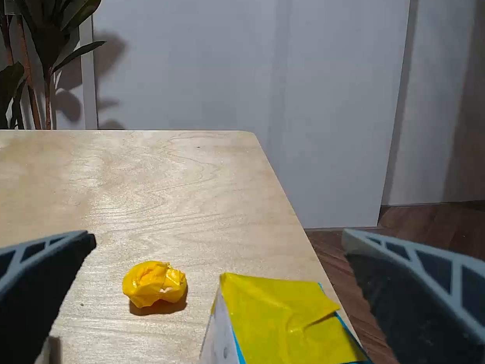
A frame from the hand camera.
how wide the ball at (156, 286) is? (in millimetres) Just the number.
25

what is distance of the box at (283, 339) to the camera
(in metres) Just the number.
0.118

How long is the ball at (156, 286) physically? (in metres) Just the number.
0.035

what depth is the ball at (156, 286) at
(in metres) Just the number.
0.202

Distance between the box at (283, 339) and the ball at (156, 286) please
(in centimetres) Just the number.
10.3

